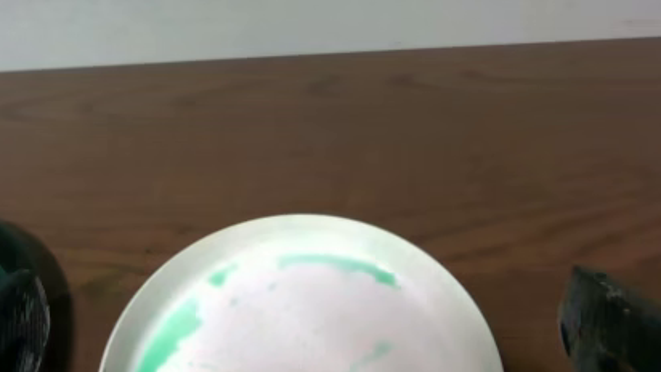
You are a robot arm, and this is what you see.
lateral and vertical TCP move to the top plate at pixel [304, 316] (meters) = 0.005 right, then 0.143 down
